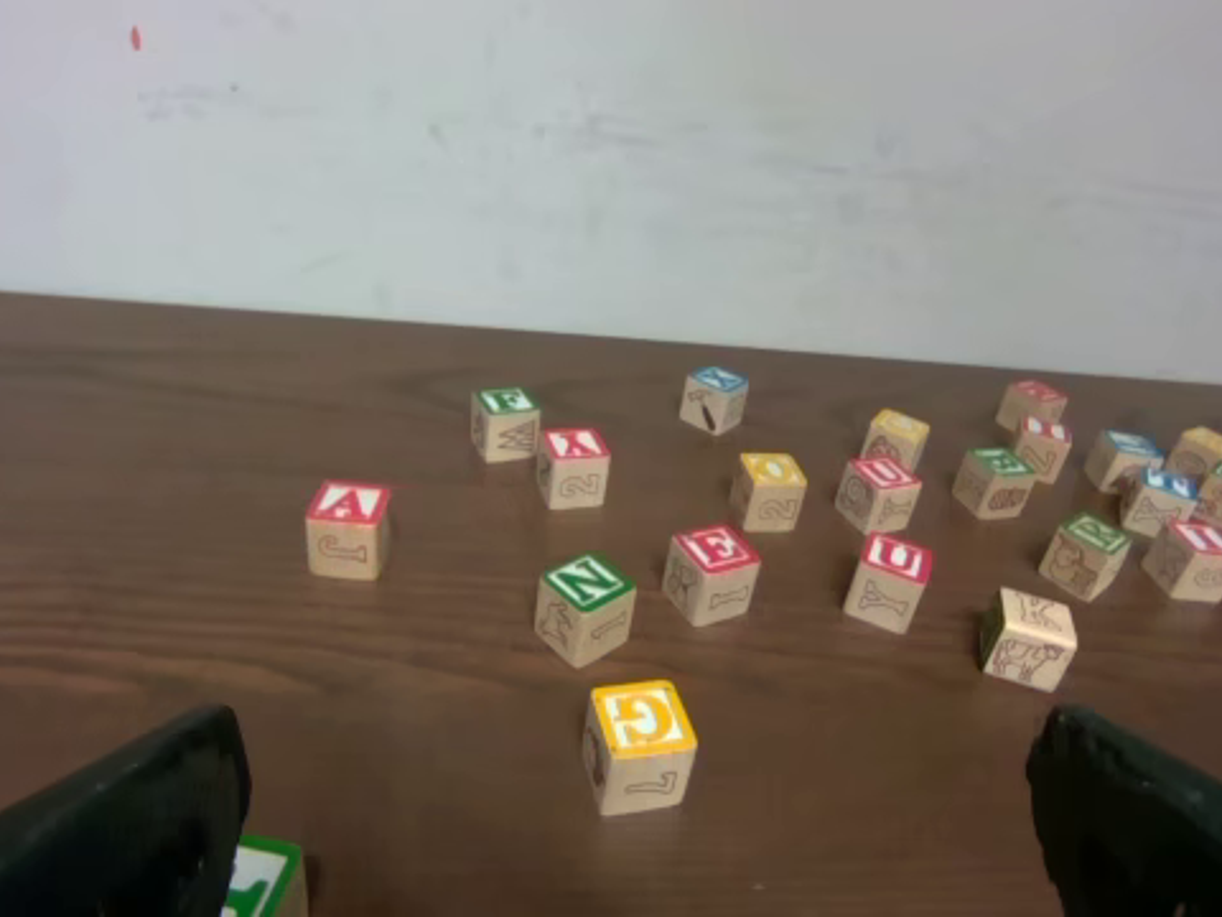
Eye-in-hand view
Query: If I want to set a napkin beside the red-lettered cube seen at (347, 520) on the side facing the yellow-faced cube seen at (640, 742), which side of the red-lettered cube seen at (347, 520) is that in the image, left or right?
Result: right
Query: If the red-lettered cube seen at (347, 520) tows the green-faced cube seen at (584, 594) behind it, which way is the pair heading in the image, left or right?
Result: left
